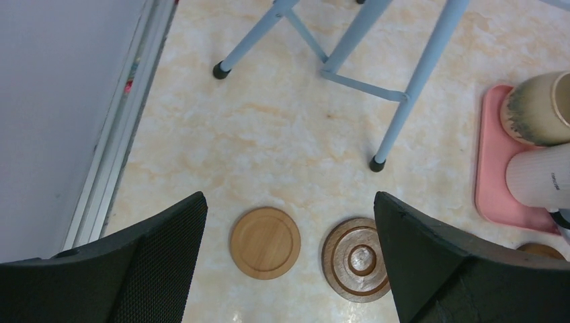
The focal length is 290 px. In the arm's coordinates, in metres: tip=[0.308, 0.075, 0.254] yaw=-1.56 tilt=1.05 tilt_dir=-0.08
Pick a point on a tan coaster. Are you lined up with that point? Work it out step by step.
Tan coaster: pixel (265, 242)
Where the gripper would land, going straight down: (260, 208)
Error right in the image ≈ 0.008 m
Error up in the image ≈ -0.044 m
Image right, in the arm's axes = (cos(yaw), sin(yaw)) = (cos(-1.56), sin(-1.56)) = (0.011, -1.000)
Image up, in the arm's axes = (-sin(yaw), cos(yaw)) = (1.000, 0.011)
Move = error right × image right + error up × image up = 0.008 × (0.011, -1.000) + (-0.044) × (1.000, 0.011) = (-0.044, -0.008) m
Target = tip + move = (0.308, 0.075) + (-0.044, -0.008) = (0.264, 0.067) m
Distance to move = √((-0.044)² + (-0.008)²) = 0.045 m
Lined up (within 0.02 m)? 0.045 ≥ 0.02, so no
